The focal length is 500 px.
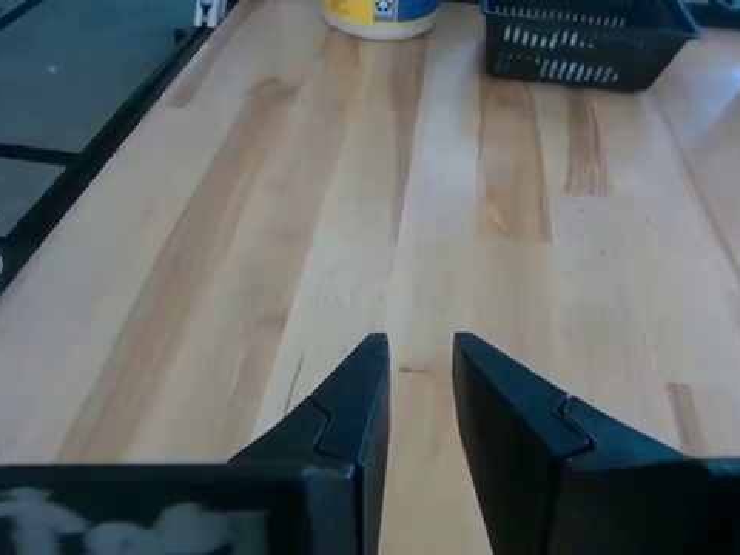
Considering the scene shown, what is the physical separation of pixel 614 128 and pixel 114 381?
35.3 cm

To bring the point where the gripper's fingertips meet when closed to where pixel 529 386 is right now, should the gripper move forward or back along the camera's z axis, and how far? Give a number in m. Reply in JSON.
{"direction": "back", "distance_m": 0.031}

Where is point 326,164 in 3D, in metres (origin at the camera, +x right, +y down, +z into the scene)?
(-0.028, -0.072, 0.320)

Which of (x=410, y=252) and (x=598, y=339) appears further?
(x=410, y=252)

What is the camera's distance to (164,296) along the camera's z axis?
248 millimetres

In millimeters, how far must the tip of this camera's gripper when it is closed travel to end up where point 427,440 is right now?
107

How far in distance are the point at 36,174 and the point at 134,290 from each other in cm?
158.6

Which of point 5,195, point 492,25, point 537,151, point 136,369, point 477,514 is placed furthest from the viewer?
point 5,195

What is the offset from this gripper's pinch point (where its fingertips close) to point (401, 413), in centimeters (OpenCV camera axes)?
(-0.1, 3.9, 10.3)

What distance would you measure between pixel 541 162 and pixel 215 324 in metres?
0.228

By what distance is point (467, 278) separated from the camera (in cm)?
26.1

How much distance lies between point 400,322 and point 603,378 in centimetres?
9.6

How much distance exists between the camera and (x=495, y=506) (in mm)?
81

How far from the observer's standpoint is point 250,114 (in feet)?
1.158

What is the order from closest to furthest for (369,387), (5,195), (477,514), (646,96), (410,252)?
(369,387) < (477,514) < (410,252) < (646,96) < (5,195)

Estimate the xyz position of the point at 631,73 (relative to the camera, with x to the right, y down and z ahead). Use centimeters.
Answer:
(19.8, -15.4, 37.1)

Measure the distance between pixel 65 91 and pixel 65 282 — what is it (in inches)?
77.62

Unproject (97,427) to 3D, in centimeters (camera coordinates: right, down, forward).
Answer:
(-10.9, 6.0, 20.4)

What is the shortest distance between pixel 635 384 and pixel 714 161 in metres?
0.207

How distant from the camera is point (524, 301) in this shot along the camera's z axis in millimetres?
252

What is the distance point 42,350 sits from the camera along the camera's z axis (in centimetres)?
22.7

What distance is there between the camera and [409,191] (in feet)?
1.001

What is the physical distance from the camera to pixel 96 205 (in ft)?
0.946

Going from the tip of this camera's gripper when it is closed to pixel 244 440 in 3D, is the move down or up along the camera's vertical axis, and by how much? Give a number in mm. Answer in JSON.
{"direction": "down", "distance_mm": 47}

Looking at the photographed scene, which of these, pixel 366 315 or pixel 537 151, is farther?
pixel 537 151

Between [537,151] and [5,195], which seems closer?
[537,151]

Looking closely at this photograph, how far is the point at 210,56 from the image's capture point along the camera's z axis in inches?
15.94
